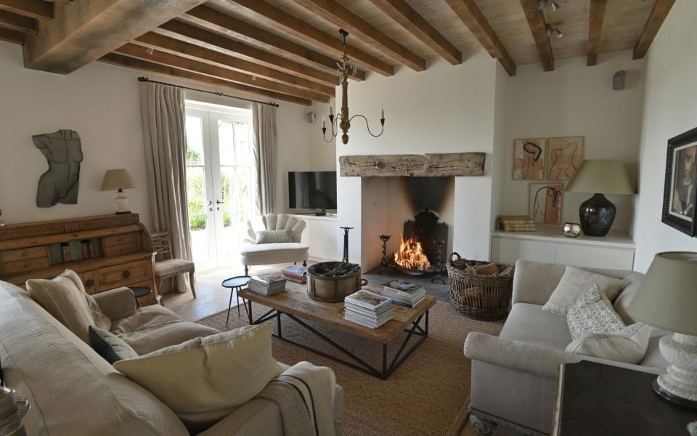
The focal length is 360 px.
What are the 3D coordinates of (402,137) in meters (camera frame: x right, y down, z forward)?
(0.66, -0.98, 4.43)

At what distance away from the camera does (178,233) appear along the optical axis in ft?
14.3

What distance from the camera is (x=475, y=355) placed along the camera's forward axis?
5.85 feet

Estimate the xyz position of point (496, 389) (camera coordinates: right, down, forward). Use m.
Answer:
(0.74, 0.86, 1.81)

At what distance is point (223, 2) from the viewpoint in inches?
102

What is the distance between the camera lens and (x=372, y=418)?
6.92 feet

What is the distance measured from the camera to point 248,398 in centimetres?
132

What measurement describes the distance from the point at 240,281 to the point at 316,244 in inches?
97.1

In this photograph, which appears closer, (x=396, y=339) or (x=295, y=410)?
(x=295, y=410)

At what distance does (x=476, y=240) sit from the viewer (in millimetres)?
4098

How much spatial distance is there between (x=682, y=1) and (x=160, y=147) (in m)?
4.76

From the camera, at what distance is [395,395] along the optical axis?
232 cm

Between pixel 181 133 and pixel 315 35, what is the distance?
7.36ft

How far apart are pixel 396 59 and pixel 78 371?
359 centimetres

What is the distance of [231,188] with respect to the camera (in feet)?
18.0

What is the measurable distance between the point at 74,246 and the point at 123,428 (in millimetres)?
3282

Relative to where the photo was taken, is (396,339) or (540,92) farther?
(540,92)

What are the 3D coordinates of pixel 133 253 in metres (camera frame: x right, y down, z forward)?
(-2.25, 0.38, 3.79)

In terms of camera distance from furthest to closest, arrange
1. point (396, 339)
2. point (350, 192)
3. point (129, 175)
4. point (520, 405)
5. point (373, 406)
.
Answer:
point (350, 192)
point (129, 175)
point (396, 339)
point (373, 406)
point (520, 405)

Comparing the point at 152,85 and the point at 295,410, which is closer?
the point at 295,410

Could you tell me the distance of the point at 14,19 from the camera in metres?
2.77

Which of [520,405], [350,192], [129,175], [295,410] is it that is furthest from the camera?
[350,192]

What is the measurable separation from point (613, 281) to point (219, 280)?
4.26 meters
